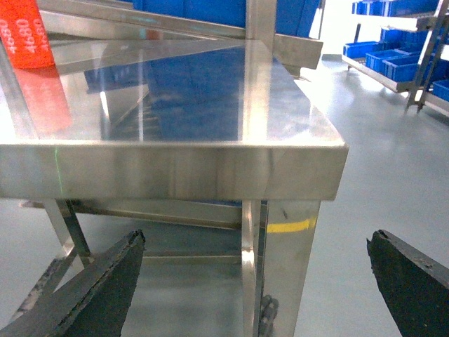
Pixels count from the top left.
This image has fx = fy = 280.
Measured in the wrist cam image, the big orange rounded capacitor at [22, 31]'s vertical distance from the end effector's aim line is 0.05 m up.
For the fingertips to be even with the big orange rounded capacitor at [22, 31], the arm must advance 0.29 m.
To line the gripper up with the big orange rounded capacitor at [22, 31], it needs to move 0.26 m left.
